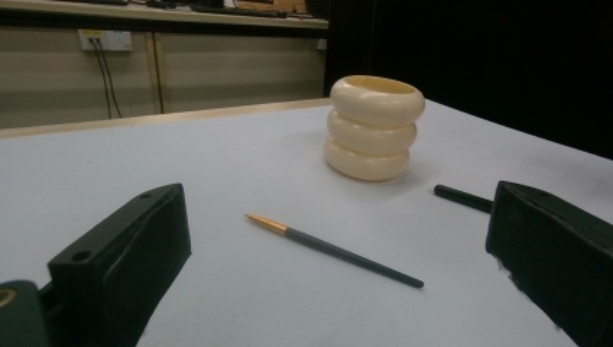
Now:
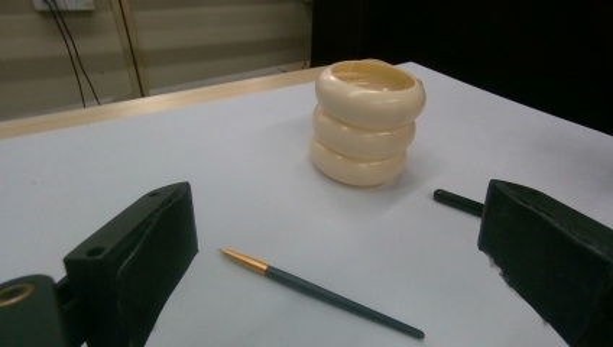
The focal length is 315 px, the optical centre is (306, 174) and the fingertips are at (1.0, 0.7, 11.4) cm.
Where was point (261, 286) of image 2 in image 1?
[280, 245]
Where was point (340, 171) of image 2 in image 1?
[351, 166]
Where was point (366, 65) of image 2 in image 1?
[374, 80]
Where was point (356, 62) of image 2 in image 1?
[366, 78]
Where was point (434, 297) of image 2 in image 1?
[434, 261]
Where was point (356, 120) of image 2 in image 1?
[366, 118]
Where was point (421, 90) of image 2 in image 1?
[421, 96]
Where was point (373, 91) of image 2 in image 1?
[380, 94]
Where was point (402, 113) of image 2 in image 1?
[405, 113]
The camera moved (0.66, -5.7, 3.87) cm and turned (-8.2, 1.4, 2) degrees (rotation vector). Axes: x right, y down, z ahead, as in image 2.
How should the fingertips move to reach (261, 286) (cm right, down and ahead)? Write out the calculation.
Same point in image 1: (280, 245)
Lens distortion: small
Corrected for the turn = (280, 245) rotated by (8.2, -1.4, -2) degrees = (275, 200)
Shift in y = 200 - 286 = -86 px
Pixels from centre = 200 - 174 = 26 px
Depth = (focal length · move down - pixels from centre · move ahead) / shift = (315 · (-5.7) - 26 · 3.87) / (-86) = (-1795.5 - 100.62) / (-86) = -1896.12 / (-86) = 22.0 cm
Right of the camera = (x - centre x) · depth / focal length = (261 - 306) · 22.0 / 315 = -3.1 cm
Down from the camera = (y - centre y) · depth / focal length = (286 - 174) · 22.0 / 315 = 7.8 cm
Offset = (right, down, depth) - fingertips = (-3.1, 7.8, 22.0) - (1.0, 0.7, 11.4) = (-4.1, 7.1, 10.6) cm
Is that point where the fingertips would close? no
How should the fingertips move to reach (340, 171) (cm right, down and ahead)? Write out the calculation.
Same point in image 1: (351, 166)
Lens distortion: small
Corrected for the turn = (351, 166) rotated by (8.2, -1.4, -2) degrees = (343, 119)
Shift in y = 119 - 171 = -52 px
Pixels from centre = 119 - 174 = -55 px
Depth = (focal length · move down - pixels from centre · move ahead) / shift = (315 · (-5.7) - (-55) · 3.87) / (-52) = (-1795.5 - (-212.85)) / (-52) = -1582.65 / (-52) = 30.4 cm
Right of the camera = (x - centre x) · depth / focal length = (340 - 306) · 30.4 / 315 = 3.3 cm
Down from the camera = (y - centre y) · depth / focal length = (171 - 174) · 30.4 / 315 = -0.3 cm
Offset = (right, down, depth) - fingertips = (3.3, -0.3, 30.4) - (1.0, 0.7, 11.4) = (2.3, -1.0, 19.0) cm
Is that point where the fingertips would close? no
